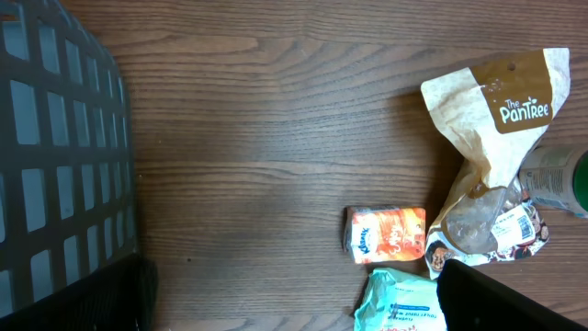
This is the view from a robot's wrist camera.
the spot at <68, 165> distance from viewpoint ... 154 mm.
depth of the spot at <287, 230> ... 307 mm.
sensor-to-spot at <297, 262> distance ... 310 mm.
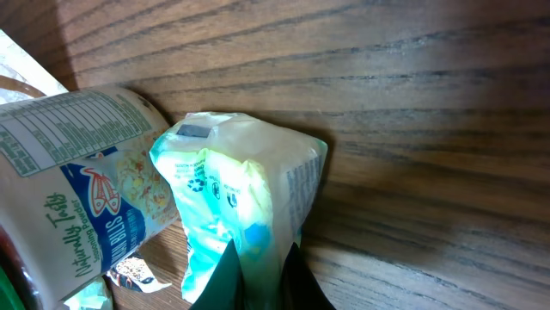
the spot at <369, 211> distance from viewpoint ... 83 mm.
depth of the spot at <234, 254> ... 80 mm.
sensor-to-spot at <33, 17> distance ... 134 mm.
